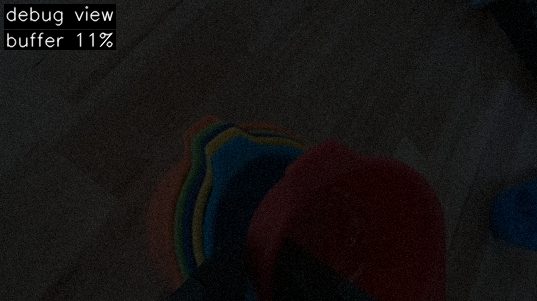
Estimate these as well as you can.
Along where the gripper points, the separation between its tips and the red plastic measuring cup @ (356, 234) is 0.019 m.
